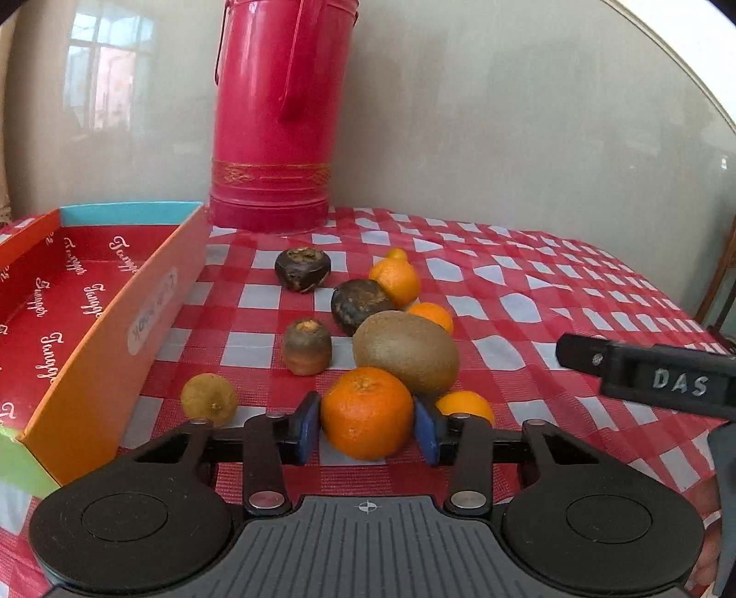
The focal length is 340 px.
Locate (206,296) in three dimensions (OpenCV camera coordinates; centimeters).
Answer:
(-12.1, -1.6, 24.0)

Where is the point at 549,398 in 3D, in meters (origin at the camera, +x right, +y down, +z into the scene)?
(0.120, 0.053, 0.199)

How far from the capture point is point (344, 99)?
1.363 ft

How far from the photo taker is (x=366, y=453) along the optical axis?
0.138m

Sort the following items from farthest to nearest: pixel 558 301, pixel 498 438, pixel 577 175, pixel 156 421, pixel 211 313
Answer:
pixel 577 175, pixel 558 301, pixel 211 313, pixel 156 421, pixel 498 438

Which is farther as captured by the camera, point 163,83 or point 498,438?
point 163,83

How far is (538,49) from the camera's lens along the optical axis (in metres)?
0.384

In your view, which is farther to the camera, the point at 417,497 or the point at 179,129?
the point at 179,129

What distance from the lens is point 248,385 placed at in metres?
0.176

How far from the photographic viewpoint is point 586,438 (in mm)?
168

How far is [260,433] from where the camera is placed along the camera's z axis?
0.090 m

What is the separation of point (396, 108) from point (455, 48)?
14.2 centimetres

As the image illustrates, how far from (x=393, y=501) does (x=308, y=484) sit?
0.085 m

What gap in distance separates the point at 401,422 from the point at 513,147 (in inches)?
20.57

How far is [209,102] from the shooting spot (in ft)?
1.254

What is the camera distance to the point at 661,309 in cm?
37.7

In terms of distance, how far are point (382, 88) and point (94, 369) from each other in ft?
1.589
